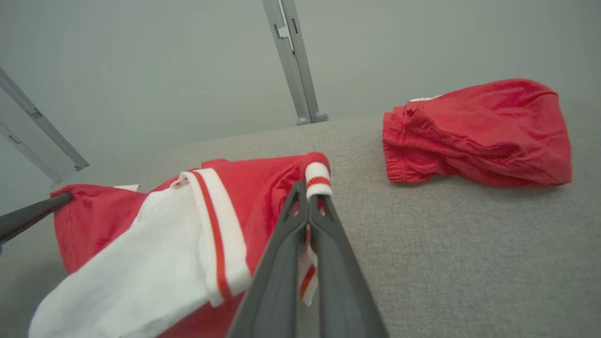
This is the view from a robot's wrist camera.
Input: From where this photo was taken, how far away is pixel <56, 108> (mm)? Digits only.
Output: 794
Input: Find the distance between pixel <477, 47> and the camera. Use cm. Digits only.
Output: 54.4
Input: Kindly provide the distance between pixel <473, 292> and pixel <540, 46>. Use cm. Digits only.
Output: 70.2
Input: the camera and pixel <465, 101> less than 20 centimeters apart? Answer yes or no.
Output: No
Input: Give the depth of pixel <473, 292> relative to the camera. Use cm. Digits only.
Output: 14.4
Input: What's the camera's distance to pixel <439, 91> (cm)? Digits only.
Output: 62.1
